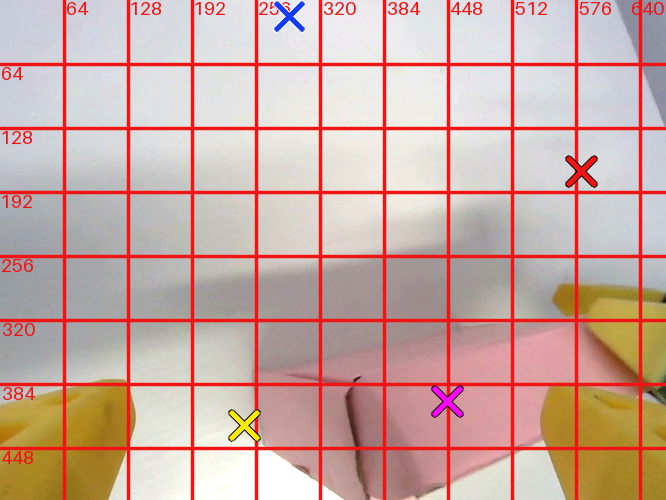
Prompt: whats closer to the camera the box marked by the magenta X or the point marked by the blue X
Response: the box marked by the magenta X

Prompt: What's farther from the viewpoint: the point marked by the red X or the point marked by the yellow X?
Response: the point marked by the red X

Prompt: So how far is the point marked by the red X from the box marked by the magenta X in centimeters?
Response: 38.3 centimeters

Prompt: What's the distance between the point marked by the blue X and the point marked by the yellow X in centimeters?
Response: 27.2 centimeters

